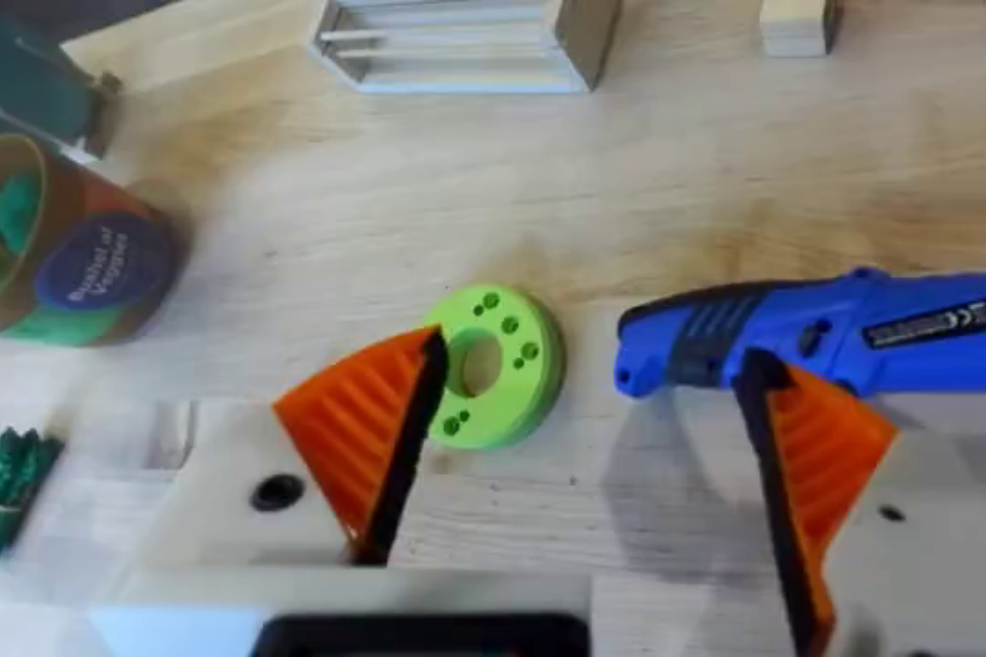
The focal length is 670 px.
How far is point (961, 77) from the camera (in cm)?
31.0
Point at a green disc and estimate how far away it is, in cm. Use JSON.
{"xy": [486, 420], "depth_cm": 33.8}
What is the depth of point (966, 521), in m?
0.139
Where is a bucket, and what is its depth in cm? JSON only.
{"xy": [81, 245], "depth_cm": 42.8}
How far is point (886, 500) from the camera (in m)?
0.144
